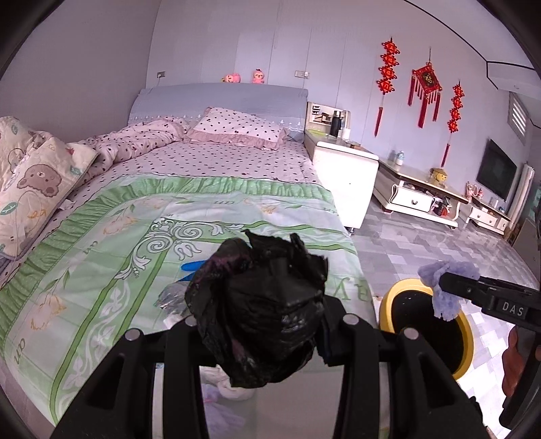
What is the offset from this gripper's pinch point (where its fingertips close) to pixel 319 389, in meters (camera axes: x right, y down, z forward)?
(0.069, 0.190, 0.094)

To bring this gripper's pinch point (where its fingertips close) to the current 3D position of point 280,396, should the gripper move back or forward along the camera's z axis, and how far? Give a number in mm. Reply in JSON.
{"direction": "forward", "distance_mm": 84}

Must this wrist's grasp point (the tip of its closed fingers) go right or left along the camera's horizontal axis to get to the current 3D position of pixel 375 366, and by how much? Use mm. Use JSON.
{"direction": "right", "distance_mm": 33}

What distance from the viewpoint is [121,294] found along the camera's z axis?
1.034 feet

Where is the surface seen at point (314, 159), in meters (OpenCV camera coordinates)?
(0.280, -0.446, 1.247)

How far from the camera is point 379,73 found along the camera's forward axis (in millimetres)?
1670

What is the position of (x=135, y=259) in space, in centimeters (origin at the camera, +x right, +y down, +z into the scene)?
(-31.1, 6.9, 40.4)

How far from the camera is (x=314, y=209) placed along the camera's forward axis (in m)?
0.69

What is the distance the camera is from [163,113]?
174.9cm

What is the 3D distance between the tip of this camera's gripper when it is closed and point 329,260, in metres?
0.36

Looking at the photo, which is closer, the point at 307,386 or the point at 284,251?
the point at 284,251

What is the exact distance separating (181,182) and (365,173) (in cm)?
112.2

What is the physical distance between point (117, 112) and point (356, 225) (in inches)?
105.08

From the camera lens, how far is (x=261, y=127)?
1.55 meters

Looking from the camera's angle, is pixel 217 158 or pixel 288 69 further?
pixel 288 69

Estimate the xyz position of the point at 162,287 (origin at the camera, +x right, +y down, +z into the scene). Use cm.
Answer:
(-21.0, 11.2, 35.5)

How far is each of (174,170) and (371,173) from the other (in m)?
1.21

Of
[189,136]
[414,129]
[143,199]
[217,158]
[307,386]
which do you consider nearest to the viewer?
[307,386]

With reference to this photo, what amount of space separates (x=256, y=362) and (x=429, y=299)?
0.53m

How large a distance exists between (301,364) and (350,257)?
44.2cm

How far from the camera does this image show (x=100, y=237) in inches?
17.21

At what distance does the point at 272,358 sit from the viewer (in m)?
0.07

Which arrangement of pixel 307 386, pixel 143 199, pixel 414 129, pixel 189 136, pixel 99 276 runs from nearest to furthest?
pixel 307 386
pixel 99 276
pixel 143 199
pixel 189 136
pixel 414 129

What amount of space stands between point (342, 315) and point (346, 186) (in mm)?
1360

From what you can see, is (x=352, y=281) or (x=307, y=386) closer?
(x=307, y=386)

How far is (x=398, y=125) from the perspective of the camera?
78.46 inches

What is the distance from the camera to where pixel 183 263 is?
16.52 inches
